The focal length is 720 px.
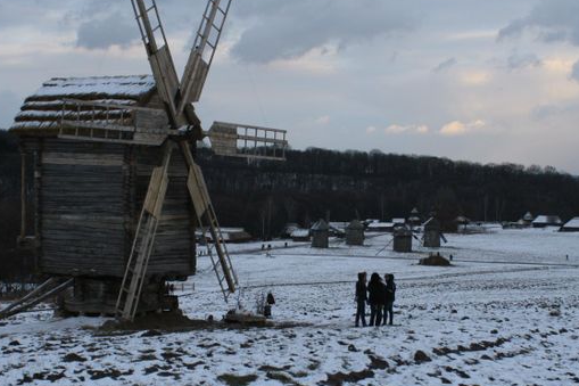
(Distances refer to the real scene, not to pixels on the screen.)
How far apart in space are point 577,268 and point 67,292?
58.9 metres

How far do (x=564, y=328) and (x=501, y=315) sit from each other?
8.83 feet

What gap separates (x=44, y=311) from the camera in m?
28.8

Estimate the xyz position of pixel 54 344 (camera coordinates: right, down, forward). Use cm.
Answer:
(-553, 356, 1697)

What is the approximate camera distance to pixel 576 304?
30744mm

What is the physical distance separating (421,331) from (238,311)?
625cm

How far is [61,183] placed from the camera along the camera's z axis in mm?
22587

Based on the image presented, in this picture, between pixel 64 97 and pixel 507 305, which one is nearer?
pixel 64 97

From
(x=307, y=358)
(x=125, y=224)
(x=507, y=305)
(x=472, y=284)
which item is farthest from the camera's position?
(x=472, y=284)

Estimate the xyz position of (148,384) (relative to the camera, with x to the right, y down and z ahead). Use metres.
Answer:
(-2.41, 3.27, 12.28)

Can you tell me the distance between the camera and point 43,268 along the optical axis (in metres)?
23.0

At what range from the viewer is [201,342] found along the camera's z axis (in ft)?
56.1

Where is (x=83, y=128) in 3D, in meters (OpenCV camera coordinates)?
(-6.05, -1.90, 21.58)

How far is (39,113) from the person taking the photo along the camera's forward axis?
2268 cm

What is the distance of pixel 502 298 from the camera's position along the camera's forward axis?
116ft

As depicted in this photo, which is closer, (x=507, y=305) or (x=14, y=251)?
(x=507, y=305)

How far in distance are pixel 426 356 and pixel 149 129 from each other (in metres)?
10.8

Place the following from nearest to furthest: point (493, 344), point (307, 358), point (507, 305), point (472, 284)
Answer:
point (307, 358), point (493, 344), point (507, 305), point (472, 284)

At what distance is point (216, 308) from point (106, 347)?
47.4ft

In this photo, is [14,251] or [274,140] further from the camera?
[14,251]

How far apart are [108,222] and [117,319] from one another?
291 centimetres

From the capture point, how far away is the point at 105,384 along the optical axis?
40.3ft

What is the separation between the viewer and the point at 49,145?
2268cm
